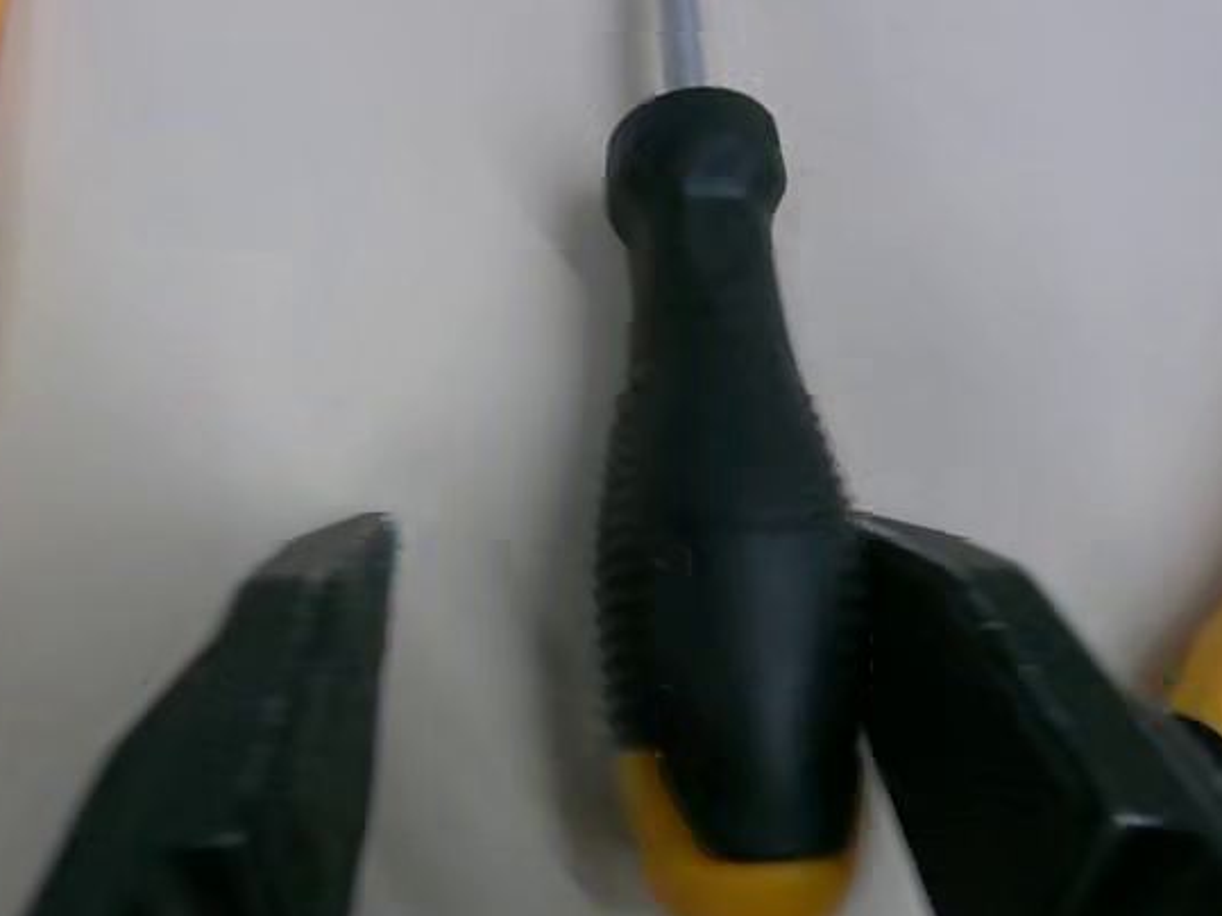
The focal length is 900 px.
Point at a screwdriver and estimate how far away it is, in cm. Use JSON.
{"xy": [731, 565], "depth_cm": 8.1}
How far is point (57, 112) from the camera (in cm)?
11.7
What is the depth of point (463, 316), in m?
0.108
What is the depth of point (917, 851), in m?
0.080
